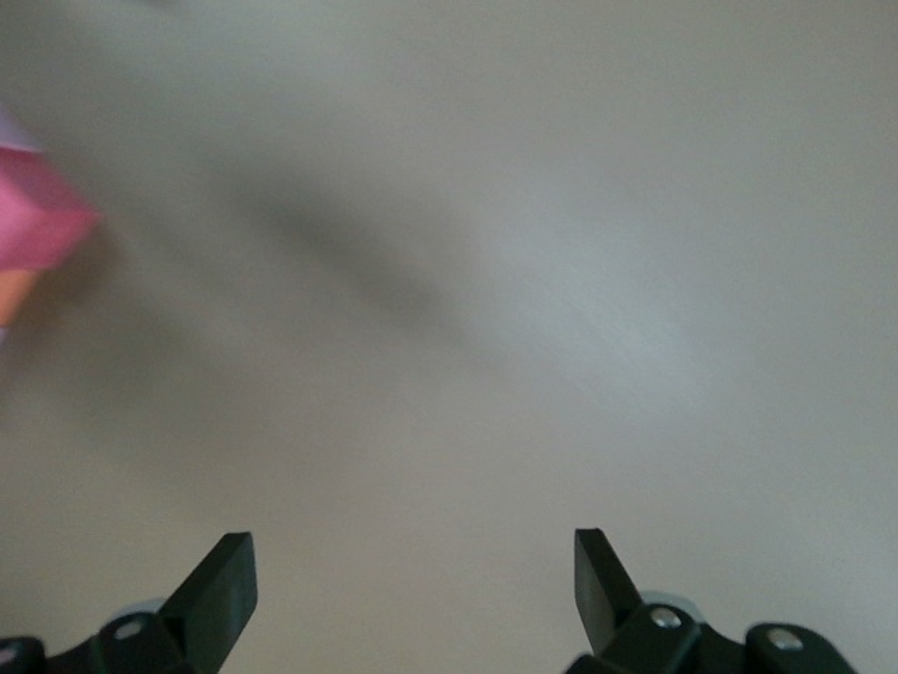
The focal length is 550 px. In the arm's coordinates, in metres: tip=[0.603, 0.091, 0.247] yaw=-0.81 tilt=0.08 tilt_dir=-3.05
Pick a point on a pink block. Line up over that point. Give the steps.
Pink block: pixel (45, 218)
Going straight down, the gripper lands at: (449, 360)
Gap right in the picture: about -0.273 m
Gap up in the picture: about 0.108 m
Picture right, in the arm's axes = (cos(yaw), sin(yaw)) = (cos(-0.81), sin(-0.81)) = (0.689, -0.724)
Picture up, in the arm's axes = (-sin(yaw), cos(yaw)) = (0.724, 0.689)
Move = gap right * picture right + gap up * picture up = -0.273 * (0.689, -0.724) + 0.108 * (0.724, 0.689) = (-0.110, 0.272) m
Target = tip + move = (0.603, 0.091) + (-0.110, 0.272) = (0.493, 0.363) m
Length of the move = sqrt((-0.110)^2 + 0.272^2) = 0.293 m
Lined up to begin with (within 0.02 m)? 0.293 >= 0.02, so no
